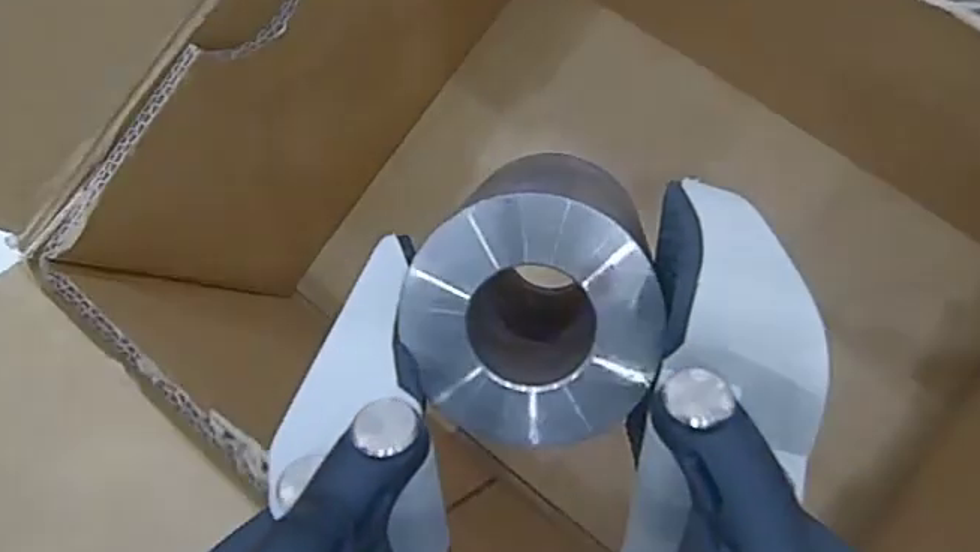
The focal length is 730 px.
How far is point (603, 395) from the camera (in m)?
0.102
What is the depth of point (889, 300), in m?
0.331
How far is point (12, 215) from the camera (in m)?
0.236
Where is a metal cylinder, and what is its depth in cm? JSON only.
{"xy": [495, 344], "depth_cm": 10.7}
